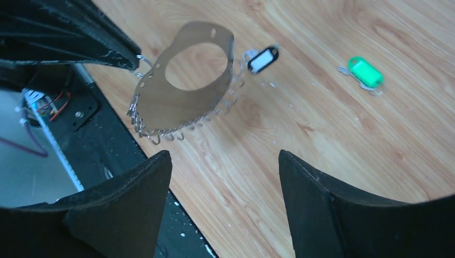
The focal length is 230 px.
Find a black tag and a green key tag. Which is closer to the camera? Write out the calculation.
Black tag: at (261, 59), depth ≈ 32.5 cm
Green key tag: at (365, 72), depth ≈ 28.7 cm
Compare the depths: 28.7 < 32.5
Answer: green key tag
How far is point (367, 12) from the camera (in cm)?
29.9
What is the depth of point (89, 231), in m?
0.06
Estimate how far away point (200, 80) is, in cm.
34.8
